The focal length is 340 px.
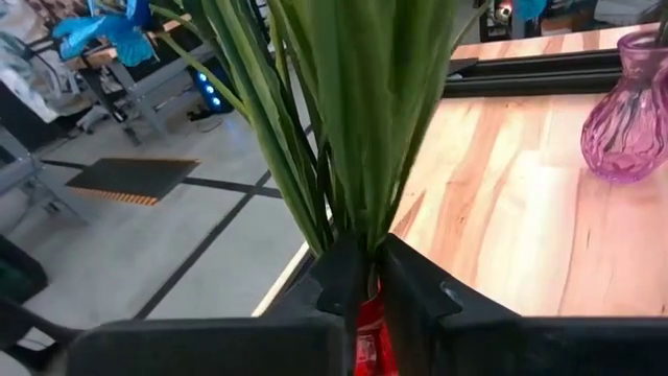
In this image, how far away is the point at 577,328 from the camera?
35 millimetres

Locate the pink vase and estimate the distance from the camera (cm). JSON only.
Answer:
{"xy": [626, 110], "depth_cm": 24.6}

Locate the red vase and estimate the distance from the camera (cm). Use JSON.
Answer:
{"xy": [367, 334], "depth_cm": 10.5}

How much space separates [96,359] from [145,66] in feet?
10.999

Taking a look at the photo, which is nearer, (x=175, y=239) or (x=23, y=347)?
(x=23, y=347)

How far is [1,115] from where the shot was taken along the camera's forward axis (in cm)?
363.4

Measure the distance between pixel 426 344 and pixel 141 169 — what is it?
10.393 feet

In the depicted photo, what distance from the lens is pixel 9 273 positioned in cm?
183.8

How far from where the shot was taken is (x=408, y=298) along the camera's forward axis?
0.233 feet

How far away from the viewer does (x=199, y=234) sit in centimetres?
184.0

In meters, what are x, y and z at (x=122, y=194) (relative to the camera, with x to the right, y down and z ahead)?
(-1.625, 0.027, 2.537)

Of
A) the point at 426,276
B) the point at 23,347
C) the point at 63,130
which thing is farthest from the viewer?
the point at 63,130

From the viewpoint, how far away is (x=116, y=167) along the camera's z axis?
2.979 meters

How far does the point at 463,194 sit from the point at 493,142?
88 millimetres

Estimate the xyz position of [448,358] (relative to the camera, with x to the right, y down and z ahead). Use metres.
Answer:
(0.017, 0.026, 0.052)

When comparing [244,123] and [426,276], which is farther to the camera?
[244,123]

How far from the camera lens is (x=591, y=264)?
233 mm

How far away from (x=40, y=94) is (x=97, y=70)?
159.2cm

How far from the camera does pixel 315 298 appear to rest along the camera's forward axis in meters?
0.065
